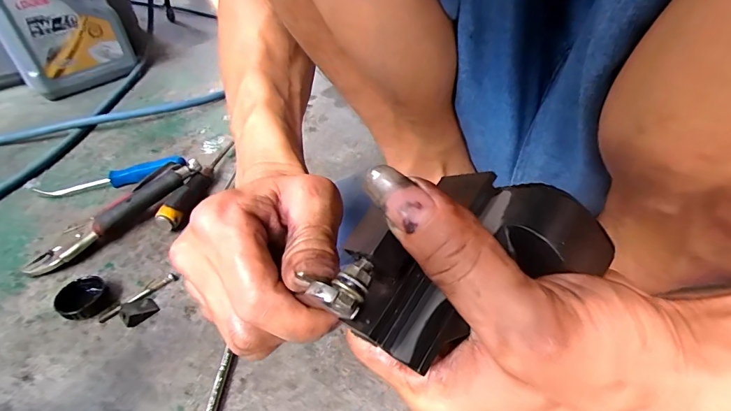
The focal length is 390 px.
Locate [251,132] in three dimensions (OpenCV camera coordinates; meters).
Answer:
(-0.076, -0.049, 0.260)

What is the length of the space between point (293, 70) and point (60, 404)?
33.6cm

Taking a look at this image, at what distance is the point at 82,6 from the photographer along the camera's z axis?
726mm

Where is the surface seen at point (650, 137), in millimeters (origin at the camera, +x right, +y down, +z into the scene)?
(93, -22, 126)

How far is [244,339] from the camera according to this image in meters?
0.168

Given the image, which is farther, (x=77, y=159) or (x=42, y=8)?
(x=42, y=8)

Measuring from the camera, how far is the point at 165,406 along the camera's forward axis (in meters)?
0.321

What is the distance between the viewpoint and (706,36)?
98mm

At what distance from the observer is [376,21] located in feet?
0.621

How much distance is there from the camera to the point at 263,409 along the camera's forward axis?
1.038 feet

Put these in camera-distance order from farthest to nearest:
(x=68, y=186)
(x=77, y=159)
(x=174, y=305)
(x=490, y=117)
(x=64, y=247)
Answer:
(x=77, y=159), (x=68, y=186), (x=64, y=247), (x=174, y=305), (x=490, y=117)

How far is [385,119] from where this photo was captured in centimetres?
29.7

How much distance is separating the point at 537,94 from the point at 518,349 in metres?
0.203

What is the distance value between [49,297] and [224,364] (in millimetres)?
225

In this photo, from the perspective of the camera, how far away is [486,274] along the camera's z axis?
0.120 m

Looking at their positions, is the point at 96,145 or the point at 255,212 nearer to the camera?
the point at 255,212

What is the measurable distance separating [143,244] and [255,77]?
289mm

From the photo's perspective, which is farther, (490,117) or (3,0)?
(3,0)

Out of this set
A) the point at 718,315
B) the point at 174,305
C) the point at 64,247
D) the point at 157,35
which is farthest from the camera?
the point at 157,35

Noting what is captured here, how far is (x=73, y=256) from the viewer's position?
0.435 meters

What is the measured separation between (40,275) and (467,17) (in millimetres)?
495

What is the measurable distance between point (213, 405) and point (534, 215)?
0.295 m

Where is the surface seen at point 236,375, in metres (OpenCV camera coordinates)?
(-0.112, 0.147, 0.338)
